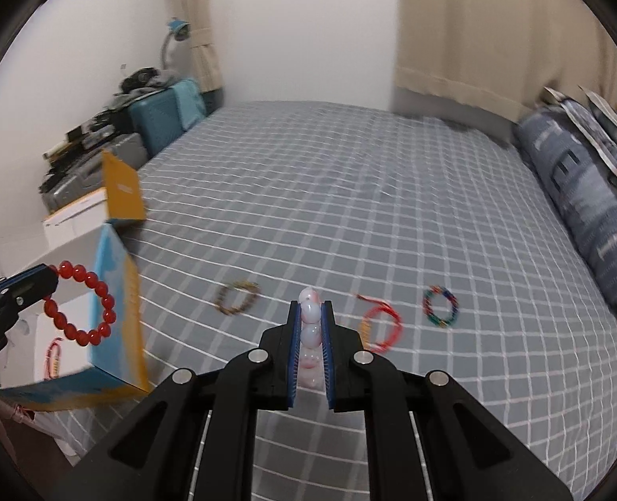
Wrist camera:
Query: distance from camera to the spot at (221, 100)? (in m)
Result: 1.065 m
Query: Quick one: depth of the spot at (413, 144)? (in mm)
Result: 737 mm
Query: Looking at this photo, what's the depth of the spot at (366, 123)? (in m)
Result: 0.826 m
